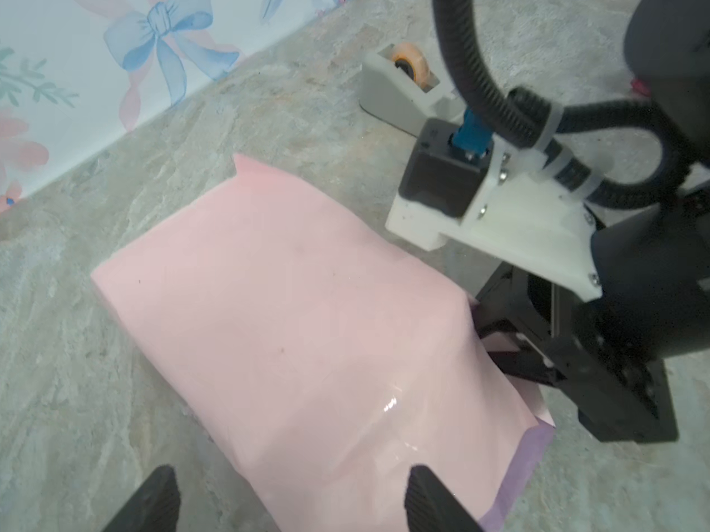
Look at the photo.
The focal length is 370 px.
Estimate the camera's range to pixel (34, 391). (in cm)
approx. 26 cm
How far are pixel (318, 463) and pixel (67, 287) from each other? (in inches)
approx. 12 in
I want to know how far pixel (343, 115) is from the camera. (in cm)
approx. 42 cm
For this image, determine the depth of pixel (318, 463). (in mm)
approx. 164 mm
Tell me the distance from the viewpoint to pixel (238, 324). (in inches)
approx. 8 in
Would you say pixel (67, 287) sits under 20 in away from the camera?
yes
